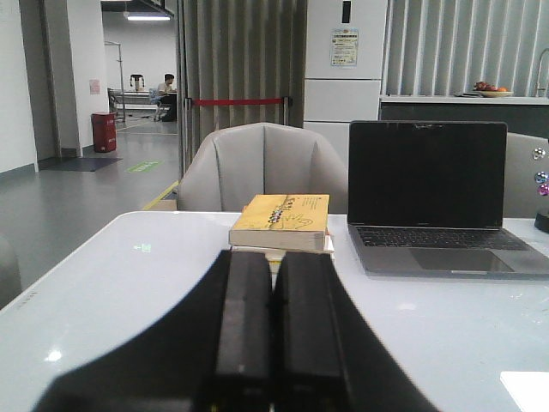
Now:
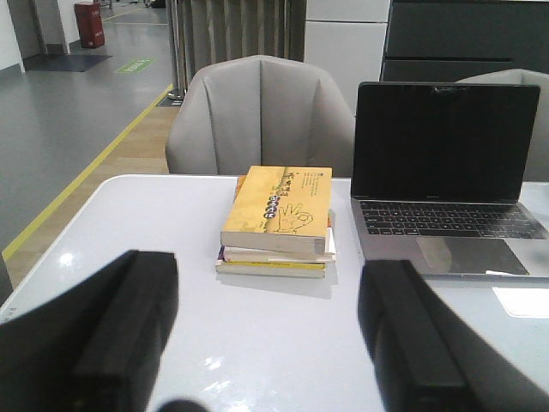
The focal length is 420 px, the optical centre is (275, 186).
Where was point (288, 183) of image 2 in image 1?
[290, 203]
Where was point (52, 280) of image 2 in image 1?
[72, 274]
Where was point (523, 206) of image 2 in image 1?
[507, 231]
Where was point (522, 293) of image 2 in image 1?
[510, 286]
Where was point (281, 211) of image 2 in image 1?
[284, 218]
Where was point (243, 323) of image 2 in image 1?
hidden
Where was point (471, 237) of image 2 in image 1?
[459, 248]
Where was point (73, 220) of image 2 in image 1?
[91, 238]
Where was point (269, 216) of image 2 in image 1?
[273, 221]
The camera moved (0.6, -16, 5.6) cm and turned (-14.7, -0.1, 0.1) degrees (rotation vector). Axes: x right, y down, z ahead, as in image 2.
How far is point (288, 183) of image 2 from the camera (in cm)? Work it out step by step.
In image 1: (290, 203)
Lens distortion: small
With the camera's turn undone = (290, 203) rotated by (14.7, 0.1, -0.1) degrees = (291, 94)
Parallax in y = 94 − 183 = -89 px
Pixels from centre = 94 − 186 = -92 px
Depth = (focal length × move down − pixels from centre × move ahead) / parallax = (420 × (-16) − (-92) × 5.6) / (-89) = (-6720 − (-515.2)) / (-89) = -6204.8 / (-89) = 69.7 cm
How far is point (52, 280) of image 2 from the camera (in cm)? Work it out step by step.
In image 1: (72, 274)
Lens distortion: small
With the camera's turn undone = (72, 274) rotated by (14.7, 0.1, -0.1) degrees = (77, 165)
Parallax in y = 165 − 280 = -115 px
Pixels from centre = 165 − 186 = -21 px
Depth = (focal length × move down − pixels from centre × move ahead) / parallax = (420 × (-16) − (-21) × 5.6) / (-115) = (-6720 − (-117.6)) / (-115) = -6602.4 / (-115) = 57.4 cm
